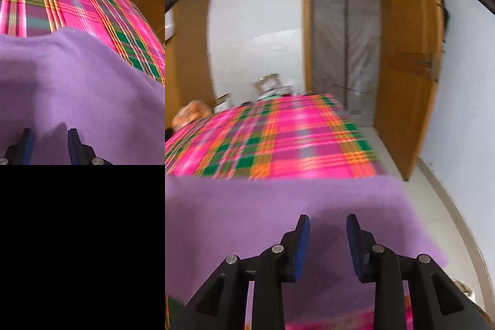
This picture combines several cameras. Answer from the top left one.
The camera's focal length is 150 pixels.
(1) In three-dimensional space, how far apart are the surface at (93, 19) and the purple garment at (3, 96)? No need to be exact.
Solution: 250 mm.
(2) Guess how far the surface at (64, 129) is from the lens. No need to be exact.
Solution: 133 mm.
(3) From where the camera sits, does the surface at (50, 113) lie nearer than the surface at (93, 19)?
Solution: Yes.
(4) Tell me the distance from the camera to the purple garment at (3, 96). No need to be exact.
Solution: 113 mm.
